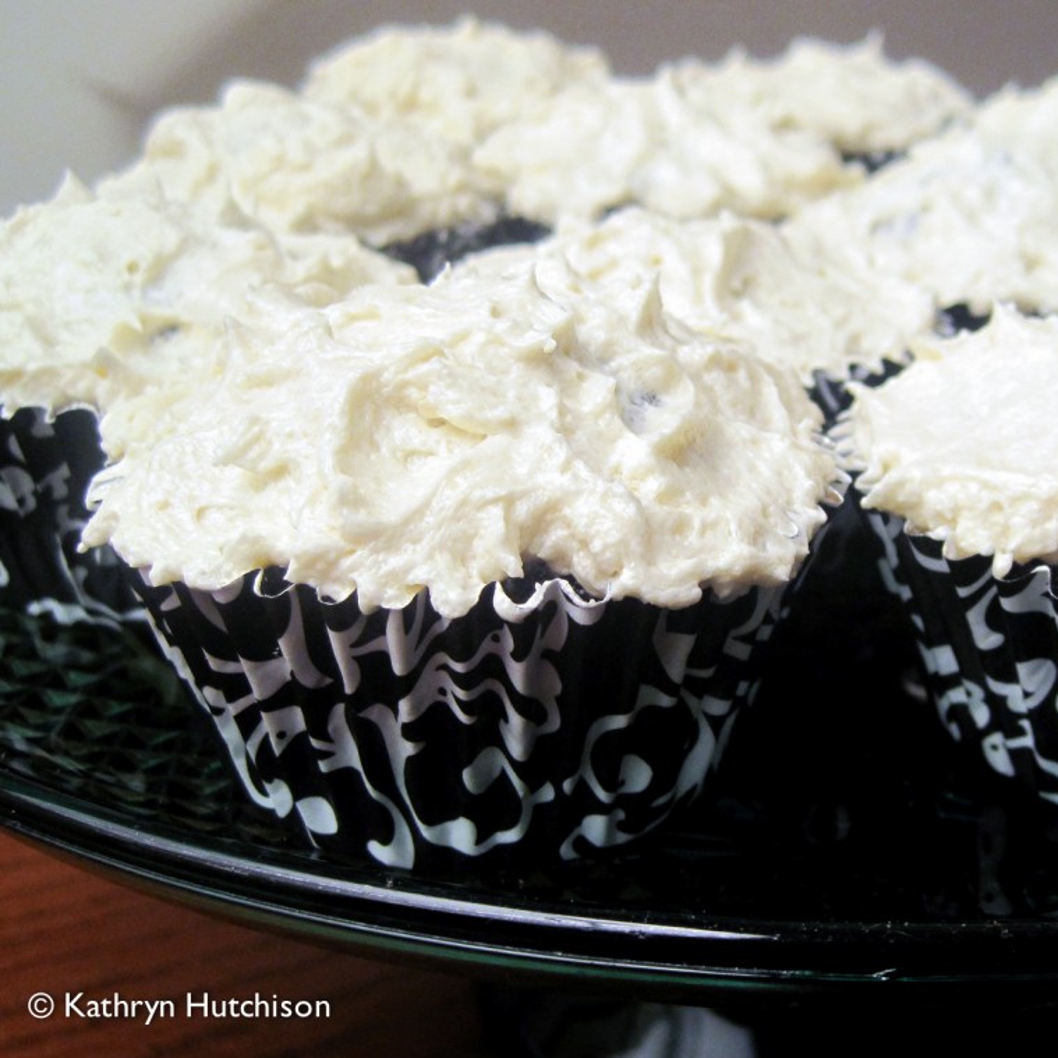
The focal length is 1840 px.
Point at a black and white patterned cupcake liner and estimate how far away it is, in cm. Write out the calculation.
Location: (469, 713)
Edge pixels: (198, 696), (733, 718)
Span in the image = √((733 - 198)² + (718 - 696)²) = 535 px
Physical span ≈ 5.4 cm
Depth = focal length × physical span / span in the image = 1840 × 5.4 / 535 = 18.6 cm
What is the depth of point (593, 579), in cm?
17.4
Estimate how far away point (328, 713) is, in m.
0.185
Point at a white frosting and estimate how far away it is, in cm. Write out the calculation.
Location: (467, 452)
Edge pixels: (119, 452), (828, 452)
Span in the image = 828 - 119 = 709 px
Physical span ≈ 6.9 cm
Depth = focal length × physical span / span in the image = 1840 × 6.9 / 709 = 17.9 cm
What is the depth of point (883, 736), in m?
0.208
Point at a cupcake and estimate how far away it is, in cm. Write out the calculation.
Location: (469, 555)
Edge pixels: (87, 538), (802, 555)
Span in the image = √((802 - 87)² + (555 - 538)²) = 715 px
Physical span ≈ 7.1 cm
Depth = focal length × physical span / span in the image = 1840 × 7.1 / 715 = 18.3 cm
